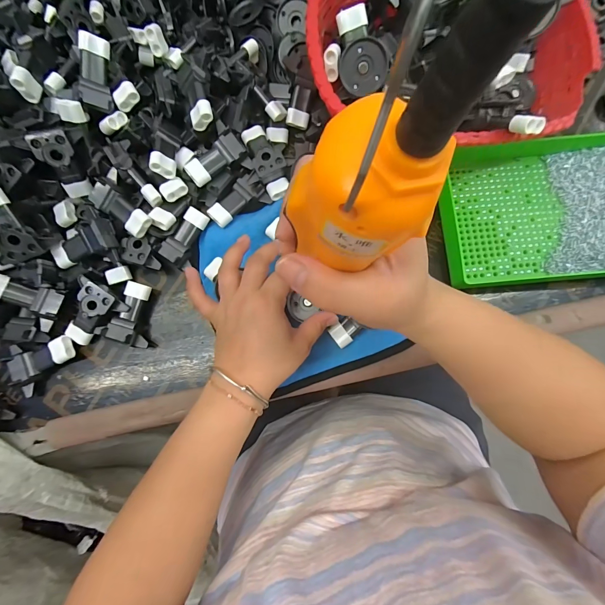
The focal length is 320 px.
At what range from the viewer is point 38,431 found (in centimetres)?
33.1

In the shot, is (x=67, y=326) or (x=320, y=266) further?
(x=67, y=326)

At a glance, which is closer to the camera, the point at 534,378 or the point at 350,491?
the point at 534,378

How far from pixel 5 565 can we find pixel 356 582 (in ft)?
1.851

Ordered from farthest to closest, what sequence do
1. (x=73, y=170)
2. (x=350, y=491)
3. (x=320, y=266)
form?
1. (x=73, y=170)
2. (x=350, y=491)
3. (x=320, y=266)

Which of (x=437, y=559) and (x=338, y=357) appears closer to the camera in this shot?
(x=437, y=559)

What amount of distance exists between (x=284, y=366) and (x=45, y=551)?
0.585 m

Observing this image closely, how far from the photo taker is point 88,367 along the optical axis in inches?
13.55

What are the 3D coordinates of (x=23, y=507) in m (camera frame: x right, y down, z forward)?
(-0.302, 0.222, 0.348)

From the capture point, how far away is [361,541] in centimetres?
22.1

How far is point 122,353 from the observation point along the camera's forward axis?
0.345m

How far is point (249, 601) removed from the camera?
0.671ft

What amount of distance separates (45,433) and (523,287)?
524 mm

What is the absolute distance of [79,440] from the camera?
1.091 feet

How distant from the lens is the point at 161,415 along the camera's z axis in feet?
1.089

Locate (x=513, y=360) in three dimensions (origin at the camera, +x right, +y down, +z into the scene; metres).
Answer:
(0.141, 0.039, 0.216)

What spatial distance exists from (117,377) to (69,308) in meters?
0.089

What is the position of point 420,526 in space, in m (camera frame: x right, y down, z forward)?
(0.080, 0.152, 0.218)

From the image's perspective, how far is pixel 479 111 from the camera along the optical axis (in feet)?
0.967

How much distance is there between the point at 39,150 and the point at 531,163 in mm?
498

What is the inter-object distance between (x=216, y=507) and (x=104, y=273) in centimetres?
25.5

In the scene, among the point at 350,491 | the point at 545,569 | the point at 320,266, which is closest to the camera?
the point at 320,266

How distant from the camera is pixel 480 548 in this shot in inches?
7.47
